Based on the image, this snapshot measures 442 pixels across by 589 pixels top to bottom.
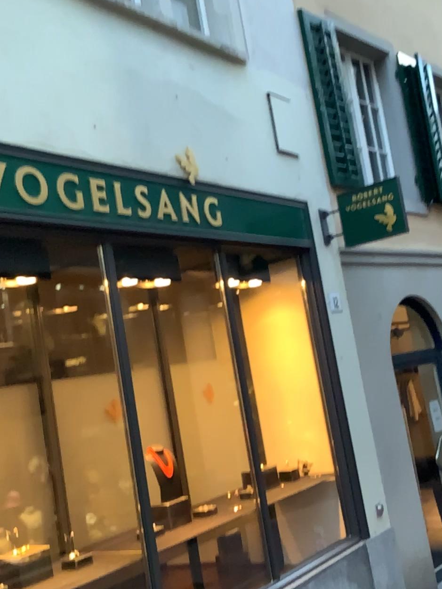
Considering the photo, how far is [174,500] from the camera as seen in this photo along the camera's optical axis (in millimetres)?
4808

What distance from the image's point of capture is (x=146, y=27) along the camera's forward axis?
4.90 meters

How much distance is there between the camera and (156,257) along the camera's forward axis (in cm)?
478

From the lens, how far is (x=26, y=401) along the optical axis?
455 centimetres

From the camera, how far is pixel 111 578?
161 inches

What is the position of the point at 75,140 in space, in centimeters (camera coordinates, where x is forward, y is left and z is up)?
(418, 80, 85)

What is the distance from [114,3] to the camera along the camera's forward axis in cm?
471

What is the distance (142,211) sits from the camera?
4541 mm

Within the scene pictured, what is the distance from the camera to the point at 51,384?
4619mm

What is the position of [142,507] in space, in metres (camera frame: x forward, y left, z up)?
(4.41, 0.45, -1.24)

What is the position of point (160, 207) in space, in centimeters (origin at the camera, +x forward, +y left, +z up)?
(467, 37, 53)

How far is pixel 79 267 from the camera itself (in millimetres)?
4219
